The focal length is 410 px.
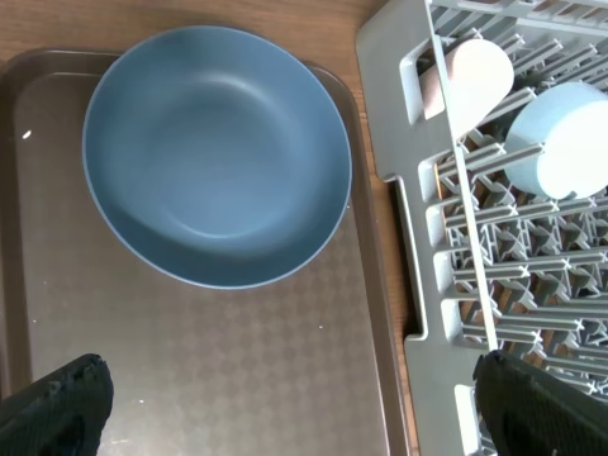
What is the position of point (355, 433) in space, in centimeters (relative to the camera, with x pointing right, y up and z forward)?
(4.5, -18.2, 36.3)

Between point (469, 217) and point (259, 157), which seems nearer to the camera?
point (469, 217)

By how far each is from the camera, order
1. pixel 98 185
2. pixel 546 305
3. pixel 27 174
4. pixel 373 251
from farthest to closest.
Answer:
pixel 546 305
pixel 373 251
pixel 27 174
pixel 98 185

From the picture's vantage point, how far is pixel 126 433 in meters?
0.29

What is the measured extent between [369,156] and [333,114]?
0.270ft

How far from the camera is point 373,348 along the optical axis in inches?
15.00

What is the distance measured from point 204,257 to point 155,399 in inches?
4.43

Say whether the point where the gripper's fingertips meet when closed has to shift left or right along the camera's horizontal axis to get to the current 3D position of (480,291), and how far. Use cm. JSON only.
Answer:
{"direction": "right", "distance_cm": 13.8}

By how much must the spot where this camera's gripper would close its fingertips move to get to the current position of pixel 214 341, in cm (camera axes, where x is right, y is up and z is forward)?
(-6.8, -5.7, 23.3)

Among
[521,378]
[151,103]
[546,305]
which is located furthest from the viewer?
[546,305]

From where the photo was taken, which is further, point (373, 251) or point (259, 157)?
point (373, 251)

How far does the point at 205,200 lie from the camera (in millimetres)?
339

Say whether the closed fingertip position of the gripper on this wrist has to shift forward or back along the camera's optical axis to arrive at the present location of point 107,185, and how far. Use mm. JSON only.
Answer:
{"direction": "forward", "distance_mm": 190}

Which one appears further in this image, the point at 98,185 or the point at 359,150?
the point at 359,150

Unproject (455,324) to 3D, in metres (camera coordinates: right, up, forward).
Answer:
(0.126, -0.081, 0.348)

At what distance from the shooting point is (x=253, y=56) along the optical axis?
338mm

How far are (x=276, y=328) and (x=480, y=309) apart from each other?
166mm

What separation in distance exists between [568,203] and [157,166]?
40.0 cm

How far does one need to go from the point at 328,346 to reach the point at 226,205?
153mm

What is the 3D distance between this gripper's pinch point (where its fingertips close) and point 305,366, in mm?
273

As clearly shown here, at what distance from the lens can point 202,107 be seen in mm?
347

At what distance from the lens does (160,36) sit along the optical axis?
11.72 inches

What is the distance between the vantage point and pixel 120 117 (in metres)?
0.30

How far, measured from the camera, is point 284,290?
35.7cm

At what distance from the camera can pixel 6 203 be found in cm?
28.1

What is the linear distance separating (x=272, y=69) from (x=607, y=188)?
46.4 cm

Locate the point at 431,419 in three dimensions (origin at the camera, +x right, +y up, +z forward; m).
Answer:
(0.114, -0.172, 0.371)
